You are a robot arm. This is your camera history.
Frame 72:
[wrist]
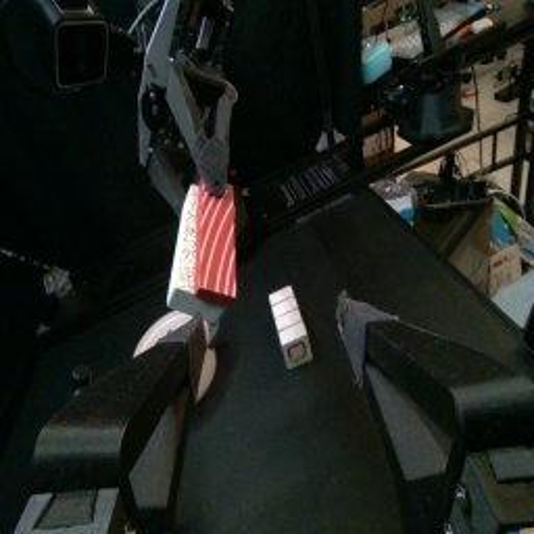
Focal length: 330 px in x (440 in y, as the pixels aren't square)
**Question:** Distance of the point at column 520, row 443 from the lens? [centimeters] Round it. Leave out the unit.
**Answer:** 7

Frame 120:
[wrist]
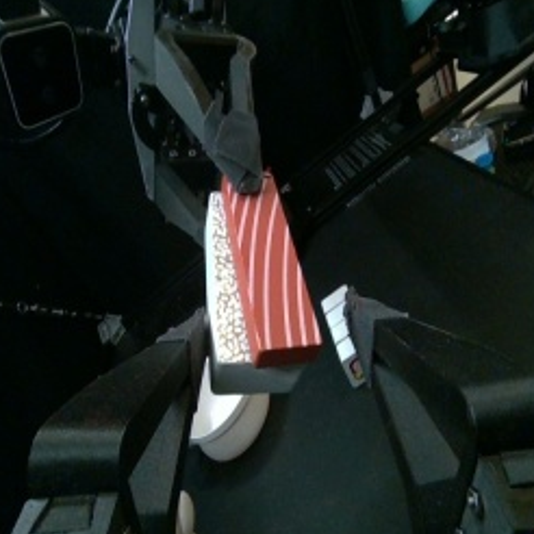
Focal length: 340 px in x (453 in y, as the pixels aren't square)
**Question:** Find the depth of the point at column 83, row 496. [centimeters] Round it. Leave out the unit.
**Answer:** 7

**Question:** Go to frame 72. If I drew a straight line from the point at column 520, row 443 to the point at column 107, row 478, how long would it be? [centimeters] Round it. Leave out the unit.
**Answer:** 9

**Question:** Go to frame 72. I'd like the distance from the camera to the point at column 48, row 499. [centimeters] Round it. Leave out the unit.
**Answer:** 7

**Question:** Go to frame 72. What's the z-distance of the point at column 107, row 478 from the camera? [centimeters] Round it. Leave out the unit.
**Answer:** 7

